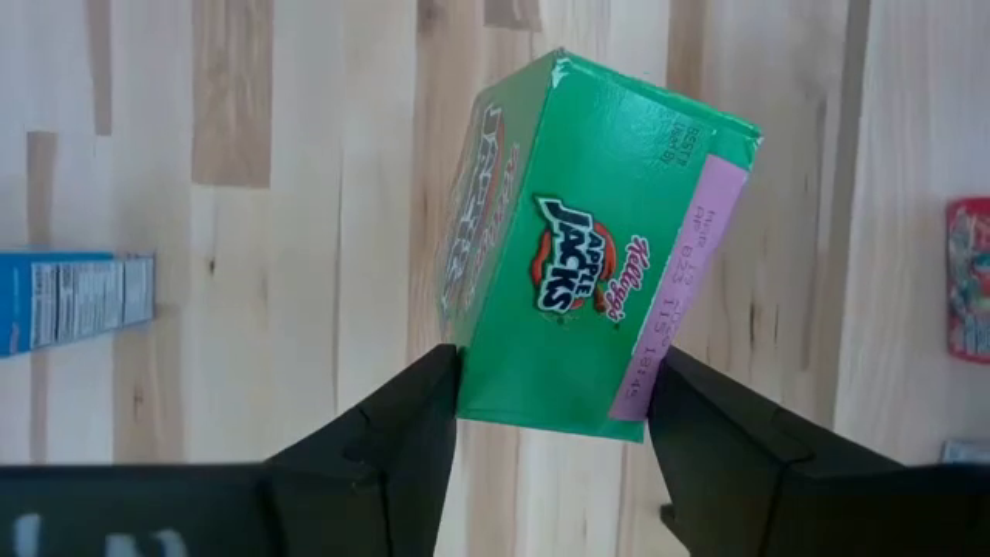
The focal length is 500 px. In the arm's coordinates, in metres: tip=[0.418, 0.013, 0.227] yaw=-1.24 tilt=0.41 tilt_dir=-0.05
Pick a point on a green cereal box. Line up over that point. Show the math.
Green cereal box: at (588, 263)
Spot straight below the gripper: (547, 367)
Offset right in the image: about 0.004 m
Offset up in the image: about 0.022 m
Image right, in the arm's axes = (cos(yaw), sin(yaw)) = (cos(-1.24), sin(-1.24)) = (0.325, -0.946)
Image up, in the arm's axes = (-sin(yaw), cos(yaw)) = (0.946, 0.325)
Move = offset right * image right + offset up * image up = 0.004 * (0.325, -0.946) + 0.022 * (0.946, 0.325) = (0.022, 0.003) m
Target = tip + move = (0.418, 0.013) + (0.022, 0.003) = (0.440, 0.016) m
Distance to move = sqrt(0.022^2 + 0.003^2) = 0.022 m
Lined up to begin with (within 0.02 m)? 0.022 >= 0.02, so no
